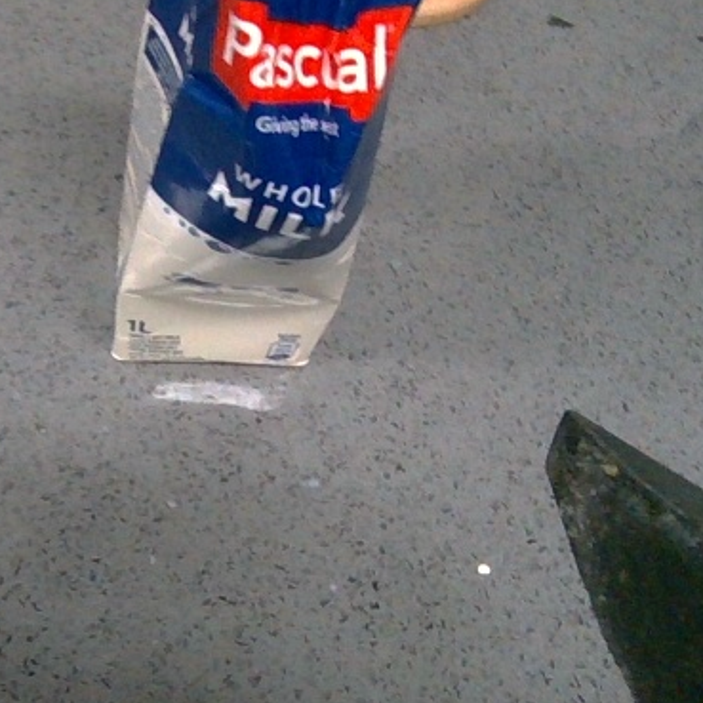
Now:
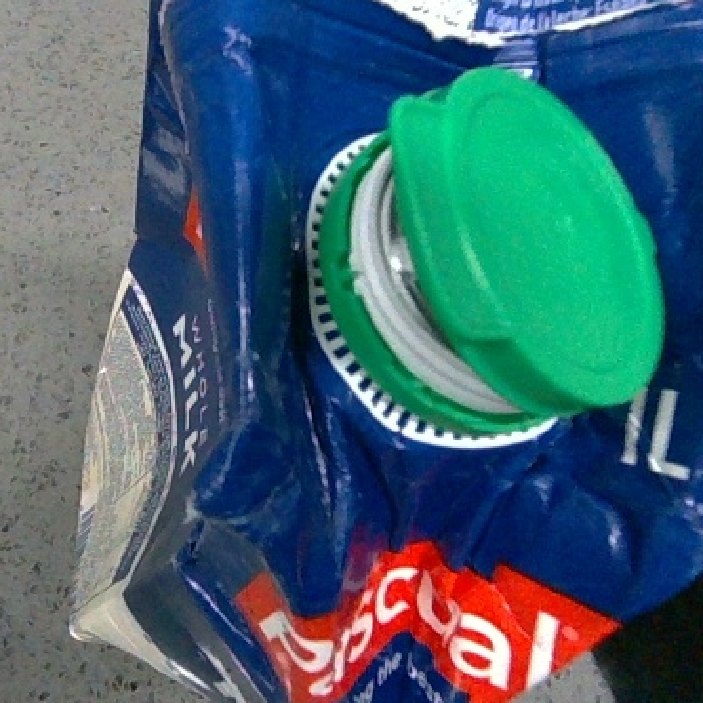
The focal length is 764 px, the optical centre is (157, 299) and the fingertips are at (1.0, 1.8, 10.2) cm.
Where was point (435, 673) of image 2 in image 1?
[334, 115]
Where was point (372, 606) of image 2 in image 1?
[292, 62]
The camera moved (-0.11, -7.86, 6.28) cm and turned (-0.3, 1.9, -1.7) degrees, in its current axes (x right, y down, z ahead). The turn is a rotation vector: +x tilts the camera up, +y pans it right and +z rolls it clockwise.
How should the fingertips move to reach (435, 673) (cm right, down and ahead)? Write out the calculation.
In image 1: (334, 115)
Lens distortion: small
Corrected for the turn = (334, 115) rotated by (0.3, -1.9, 1.7) degrees = (313, 117)
Disparity in y = 117 − 673 = -556 px
Pixels from centre = 117 − 299 = -182 px
Depth = (focal length × move down − pixels from centre × move ahead) ÷ disparity = (764 × (-7.86) − (-182) × 6.28) ÷ (-556) = (-6005.04 − (-1142.96)) ÷ (-556) = -4862.08 ÷ (-556) = 8.7 cm
Right of the camera = (x − centre x) × depth ÷ focal length = (435 − 157) × 8.7 ÷ 764 = 3.2 cm
Down from the camera = (y − centre y) × depth ÷ focal length = (673 − 299) × 8.7 ÷ 764 = 4.3 cm
From the fingertips = (right, down, depth) − fingertips = (3.2, 4.3, 8.7) − (1.0, 1.8, 10.2) = (2.2, 2.5, -1.5) cm
Between the fingers? maybe
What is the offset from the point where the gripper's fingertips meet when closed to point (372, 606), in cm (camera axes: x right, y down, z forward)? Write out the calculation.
In image 1: (292, 62)
Lens distortion: small
Corrected for the turn = (292, 62) rotated by (0.3, -1.9, 1.7) degrees = (273, 63)
Disparity in y = 63 − 606 = -543 px
Pixels from centre = 63 − 299 = -236 px
Depth = (focal length × move down − pixels from centre × move ahead) ÷ disparity = (764 × (-7.86) − (-236) × 6.28) ÷ (-543) = (-6005.04 − (-1482.08)) ÷ (-543) = -4522.96 ÷ (-543) = 8.3 cm
Right of the camera = (x − centre x) × depth ÷ focal length = (372 − 157) × 8.3 ÷ 764 = 2.3 cm
Down from the camera = (y − centre y) × depth ÷ focal length = (606 − 299) × 8.3 ÷ 764 = 3.3 cm
From the fingertips = (right, down, depth) − fingertips = (2.3, 3.3, 8.3) − (1.0, 1.8, 10.2) = (1.3, 1.5, -1.9) cm
Between the fingers? yes
